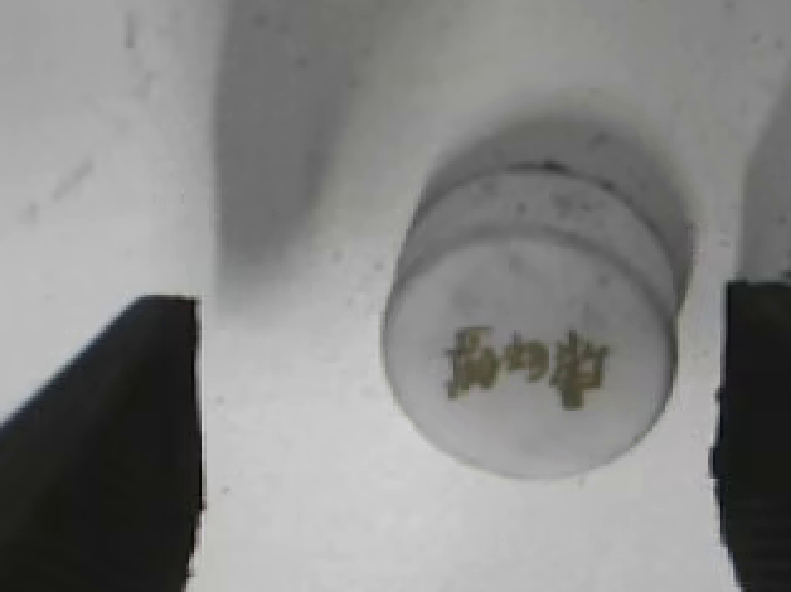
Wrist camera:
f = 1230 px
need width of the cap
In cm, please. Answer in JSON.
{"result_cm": 2.7}

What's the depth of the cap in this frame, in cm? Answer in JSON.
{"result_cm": 11.2}

